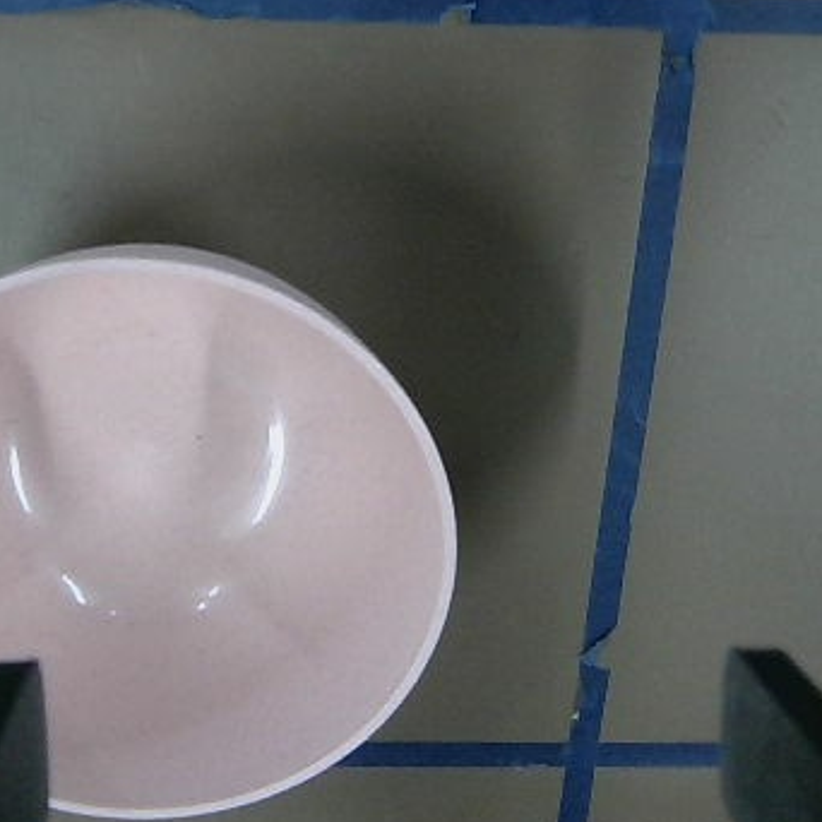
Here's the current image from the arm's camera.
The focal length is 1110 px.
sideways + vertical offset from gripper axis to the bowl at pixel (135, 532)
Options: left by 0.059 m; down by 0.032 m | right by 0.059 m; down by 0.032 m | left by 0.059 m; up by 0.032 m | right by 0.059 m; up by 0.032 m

left by 0.059 m; down by 0.032 m

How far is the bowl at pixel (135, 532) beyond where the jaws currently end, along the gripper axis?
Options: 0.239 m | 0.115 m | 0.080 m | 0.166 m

0.166 m

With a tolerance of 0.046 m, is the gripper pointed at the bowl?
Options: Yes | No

No

